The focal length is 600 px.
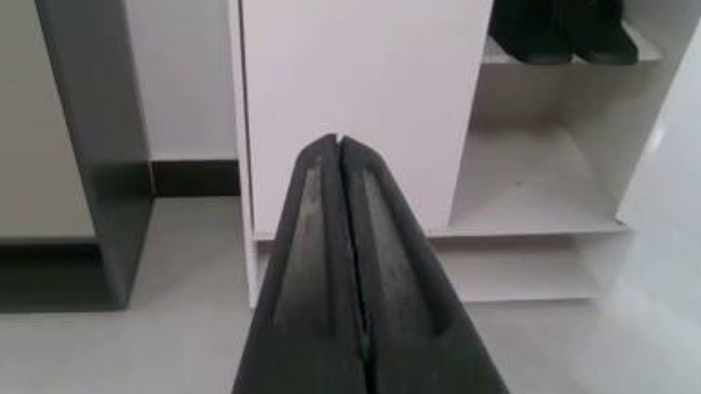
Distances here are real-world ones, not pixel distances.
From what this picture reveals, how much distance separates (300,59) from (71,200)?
0.301m

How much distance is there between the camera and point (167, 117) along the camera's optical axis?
0.881 metres

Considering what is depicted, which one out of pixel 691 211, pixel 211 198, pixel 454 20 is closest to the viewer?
pixel 454 20

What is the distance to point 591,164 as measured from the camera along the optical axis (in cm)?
84.4

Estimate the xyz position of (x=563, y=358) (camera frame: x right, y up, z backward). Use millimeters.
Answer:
(258, -198, -785)

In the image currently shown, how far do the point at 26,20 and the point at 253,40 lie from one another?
20.2 centimetres

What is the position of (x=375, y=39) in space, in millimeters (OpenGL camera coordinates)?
(20, 146, -565)

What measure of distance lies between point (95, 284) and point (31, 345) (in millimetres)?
106

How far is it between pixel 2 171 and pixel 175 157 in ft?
1.072

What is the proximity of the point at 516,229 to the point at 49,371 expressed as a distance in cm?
59.1

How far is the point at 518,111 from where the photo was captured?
91.6cm

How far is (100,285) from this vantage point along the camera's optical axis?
2.521ft

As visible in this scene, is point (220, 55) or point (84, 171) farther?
point (220, 55)

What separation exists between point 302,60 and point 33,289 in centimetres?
48.4

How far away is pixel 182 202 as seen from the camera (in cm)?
95.3

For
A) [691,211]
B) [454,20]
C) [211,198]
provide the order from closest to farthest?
[454,20], [691,211], [211,198]

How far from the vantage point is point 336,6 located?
0.540 meters

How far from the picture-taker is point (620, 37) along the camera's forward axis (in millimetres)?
684

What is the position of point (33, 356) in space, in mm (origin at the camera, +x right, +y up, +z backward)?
(-395, -199, -726)

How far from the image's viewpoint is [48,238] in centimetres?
67.5

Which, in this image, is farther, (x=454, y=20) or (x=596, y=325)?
(x=596, y=325)

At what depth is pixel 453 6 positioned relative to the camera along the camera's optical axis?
557 mm

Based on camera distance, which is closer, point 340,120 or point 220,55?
point 340,120
